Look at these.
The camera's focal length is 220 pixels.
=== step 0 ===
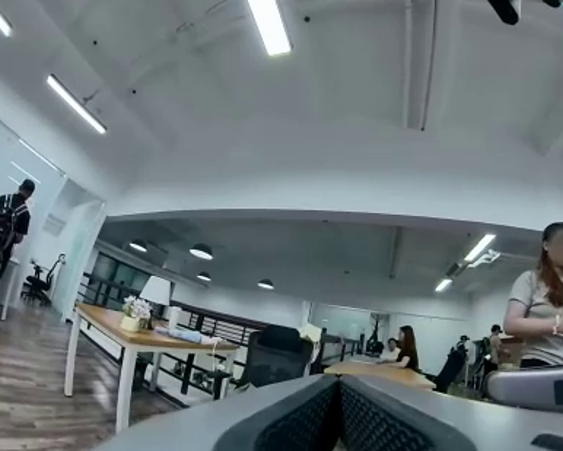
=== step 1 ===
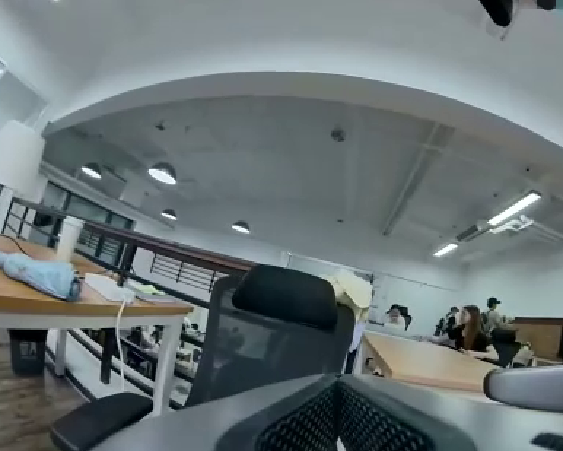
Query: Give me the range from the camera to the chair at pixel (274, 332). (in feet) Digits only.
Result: 2.2
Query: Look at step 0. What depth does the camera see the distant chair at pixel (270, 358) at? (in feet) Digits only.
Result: 4.9
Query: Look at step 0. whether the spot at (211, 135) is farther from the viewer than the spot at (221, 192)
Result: yes
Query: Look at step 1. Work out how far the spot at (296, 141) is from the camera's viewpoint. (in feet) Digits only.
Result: 13.0
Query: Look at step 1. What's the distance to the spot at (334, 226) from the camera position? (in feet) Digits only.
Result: 18.5
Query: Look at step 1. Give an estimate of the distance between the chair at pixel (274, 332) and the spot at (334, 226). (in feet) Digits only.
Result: 17.0
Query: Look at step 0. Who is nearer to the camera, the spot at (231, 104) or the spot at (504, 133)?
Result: spot at (504, 133)
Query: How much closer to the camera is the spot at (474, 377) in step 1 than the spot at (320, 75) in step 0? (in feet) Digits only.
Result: 6.3
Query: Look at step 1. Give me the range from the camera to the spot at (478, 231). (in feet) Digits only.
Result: 9.9
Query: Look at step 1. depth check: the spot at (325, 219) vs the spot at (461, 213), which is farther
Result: spot at (325, 219)
